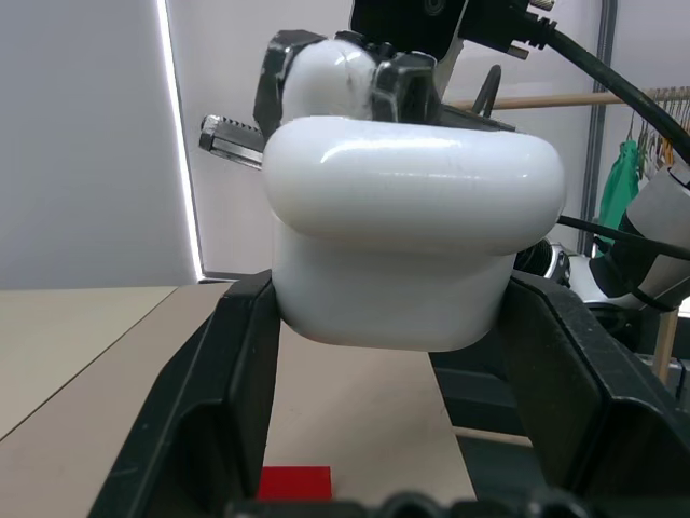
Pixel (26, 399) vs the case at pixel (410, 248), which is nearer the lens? the case at pixel (410, 248)
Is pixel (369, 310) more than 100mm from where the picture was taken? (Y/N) N
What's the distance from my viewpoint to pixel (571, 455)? 65mm
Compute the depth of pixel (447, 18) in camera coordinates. 150mm
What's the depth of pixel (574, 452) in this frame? 64mm
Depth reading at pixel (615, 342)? 65mm
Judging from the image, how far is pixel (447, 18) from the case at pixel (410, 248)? 117mm
